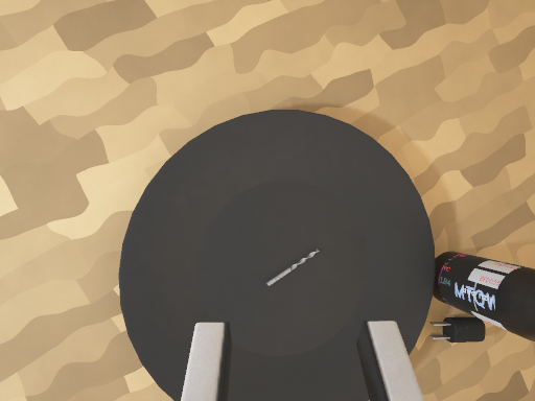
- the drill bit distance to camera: 0.288 metres
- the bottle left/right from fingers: Right by 0.161 metres
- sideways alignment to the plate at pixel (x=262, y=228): Left by 0.013 metres
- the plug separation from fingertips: 0.266 metres
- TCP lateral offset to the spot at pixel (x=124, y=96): Left by 0.123 metres
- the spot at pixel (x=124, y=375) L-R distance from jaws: Left by 0.125 metres
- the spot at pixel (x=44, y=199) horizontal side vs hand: Left
